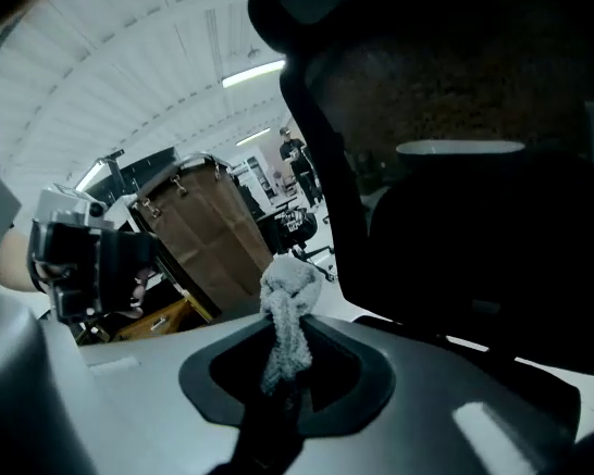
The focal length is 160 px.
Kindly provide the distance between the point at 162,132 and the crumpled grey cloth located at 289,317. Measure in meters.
3.9 m.

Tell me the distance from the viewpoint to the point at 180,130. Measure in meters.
2.6 m.

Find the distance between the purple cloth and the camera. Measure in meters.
I don't see any purple cloth in this image.

